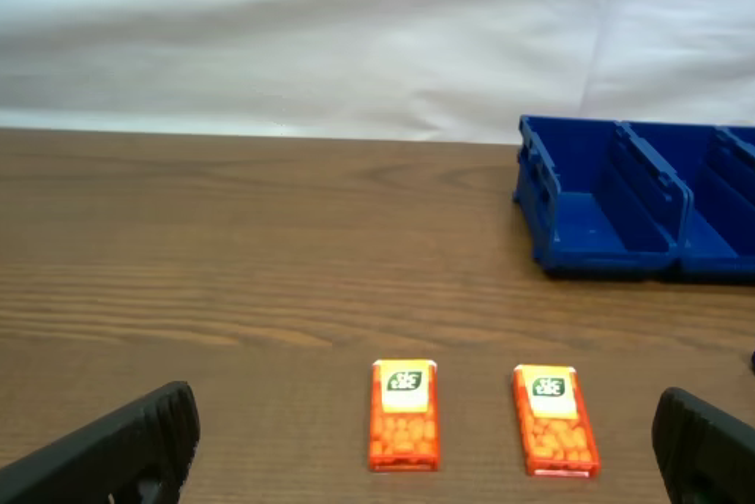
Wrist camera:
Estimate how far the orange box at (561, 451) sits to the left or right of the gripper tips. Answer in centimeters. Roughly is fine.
7 centimeters right
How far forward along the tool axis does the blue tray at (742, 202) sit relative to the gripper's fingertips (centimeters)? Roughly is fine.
33 centimeters
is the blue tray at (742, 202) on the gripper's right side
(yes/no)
yes
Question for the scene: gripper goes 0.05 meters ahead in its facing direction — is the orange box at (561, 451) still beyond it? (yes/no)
yes
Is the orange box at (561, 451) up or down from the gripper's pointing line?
down
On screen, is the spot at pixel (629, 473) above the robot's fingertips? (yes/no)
no
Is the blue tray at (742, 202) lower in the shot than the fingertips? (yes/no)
no
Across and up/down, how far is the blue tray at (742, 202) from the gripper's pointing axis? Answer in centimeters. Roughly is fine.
27 centimeters right; 8 centimeters down
